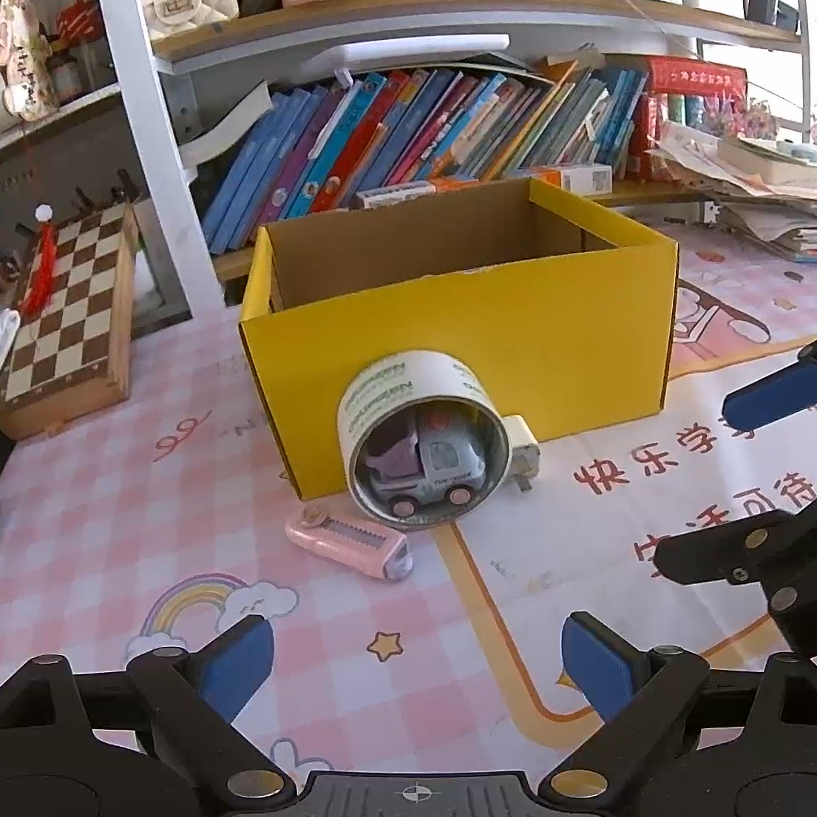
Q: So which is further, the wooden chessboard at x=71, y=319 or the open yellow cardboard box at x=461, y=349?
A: The wooden chessboard.
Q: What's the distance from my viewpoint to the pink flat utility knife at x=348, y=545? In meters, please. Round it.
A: 0.27 m.
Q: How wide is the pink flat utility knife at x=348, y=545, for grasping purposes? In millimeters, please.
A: 26 mm.
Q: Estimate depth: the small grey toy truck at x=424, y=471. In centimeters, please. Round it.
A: 27 cm.
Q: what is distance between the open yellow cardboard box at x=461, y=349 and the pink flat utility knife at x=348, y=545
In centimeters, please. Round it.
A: 12 cm.
